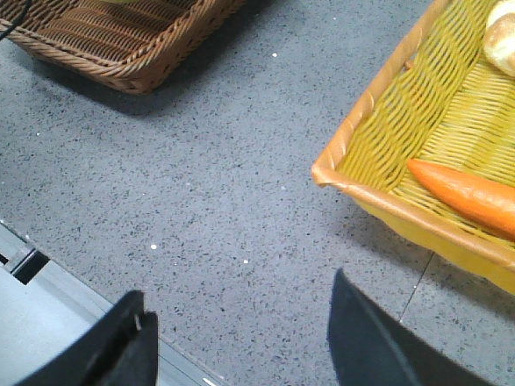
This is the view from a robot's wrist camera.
distance from fingertips to the yellow basket at (367, 175)	202 mm
